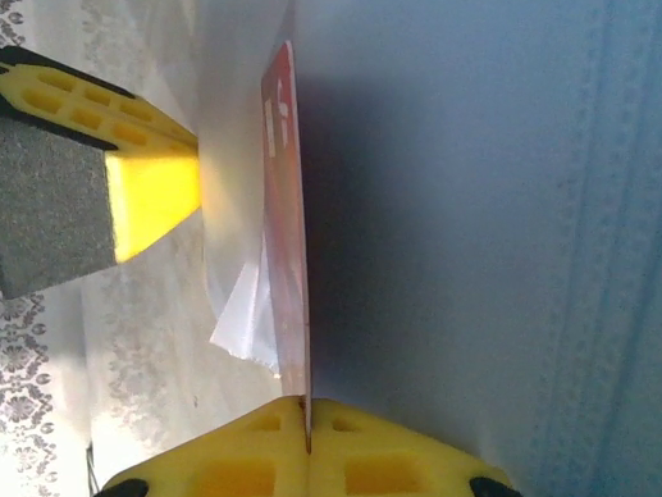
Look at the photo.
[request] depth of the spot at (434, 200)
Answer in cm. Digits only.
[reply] 8.4
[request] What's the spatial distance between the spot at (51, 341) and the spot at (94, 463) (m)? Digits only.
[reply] 0.147
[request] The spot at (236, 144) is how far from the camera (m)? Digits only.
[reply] 0.133
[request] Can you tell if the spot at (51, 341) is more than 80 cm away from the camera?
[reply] No
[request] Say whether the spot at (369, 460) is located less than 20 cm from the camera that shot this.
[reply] Yes
